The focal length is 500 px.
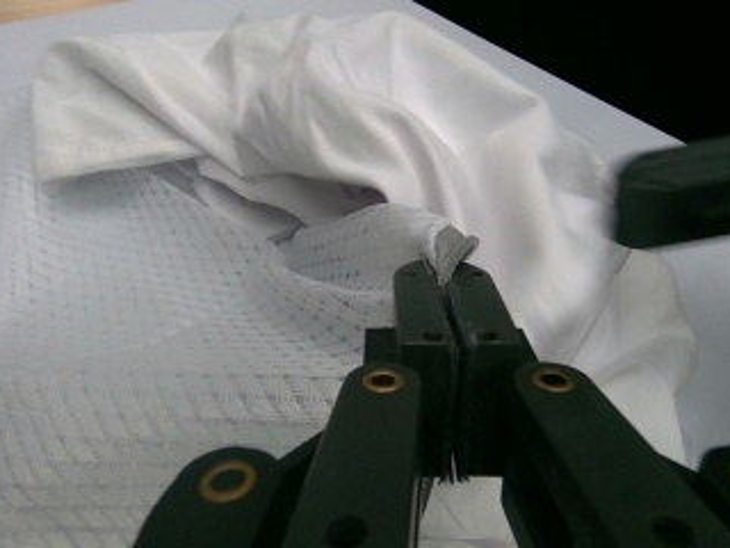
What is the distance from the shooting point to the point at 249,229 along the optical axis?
220mm

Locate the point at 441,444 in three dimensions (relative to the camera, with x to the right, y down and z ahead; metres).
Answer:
(0.012, 0.027, 0.078)

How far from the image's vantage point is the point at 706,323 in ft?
0.797

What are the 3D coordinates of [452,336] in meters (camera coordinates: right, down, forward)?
(0.015, 0.010, 0.081)

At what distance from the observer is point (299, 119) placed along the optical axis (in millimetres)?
182

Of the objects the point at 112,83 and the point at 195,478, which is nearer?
the point at 195,478

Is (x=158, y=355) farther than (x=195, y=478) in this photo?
Yes

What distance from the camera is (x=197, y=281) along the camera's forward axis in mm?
208

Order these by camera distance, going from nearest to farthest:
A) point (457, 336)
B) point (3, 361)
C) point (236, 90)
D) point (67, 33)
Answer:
point (457, 336) < point (3, 361) < point (236, 90) < point (67, 33)

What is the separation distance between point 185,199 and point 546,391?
193 millimetres

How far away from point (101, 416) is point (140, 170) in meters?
0.110

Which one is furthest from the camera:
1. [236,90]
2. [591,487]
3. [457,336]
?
[236,90]

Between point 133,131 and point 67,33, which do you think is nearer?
point 133,131

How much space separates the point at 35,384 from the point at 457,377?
15.5 centimetres

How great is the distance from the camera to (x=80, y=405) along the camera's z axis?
0.545ft

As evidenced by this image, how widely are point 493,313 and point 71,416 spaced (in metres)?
0.146

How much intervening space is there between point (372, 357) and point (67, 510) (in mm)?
112

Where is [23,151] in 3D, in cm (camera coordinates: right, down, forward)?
(-15.0, -5.4, 22.4)

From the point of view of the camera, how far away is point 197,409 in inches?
6.59

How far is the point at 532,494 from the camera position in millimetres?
68

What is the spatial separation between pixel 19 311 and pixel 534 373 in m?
0.196

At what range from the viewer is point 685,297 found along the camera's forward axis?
0.830 ft

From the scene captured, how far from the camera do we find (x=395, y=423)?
63 millimetres
